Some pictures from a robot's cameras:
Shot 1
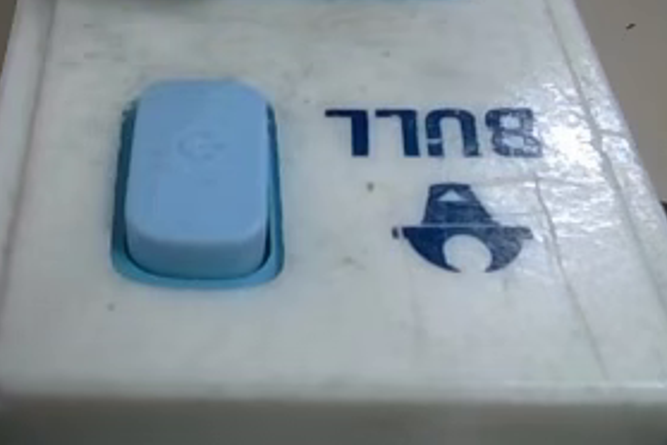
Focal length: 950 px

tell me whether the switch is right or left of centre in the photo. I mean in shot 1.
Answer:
left
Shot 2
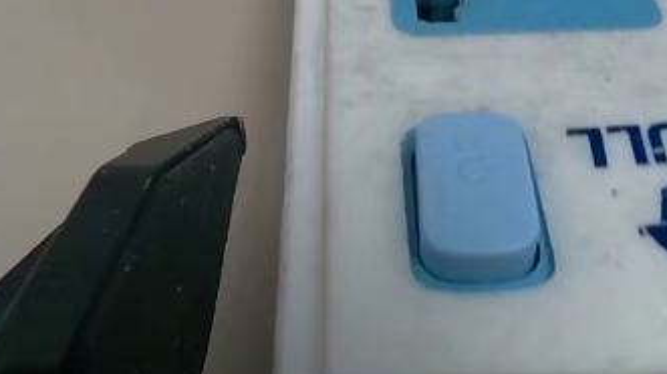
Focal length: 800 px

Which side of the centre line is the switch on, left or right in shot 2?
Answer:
right
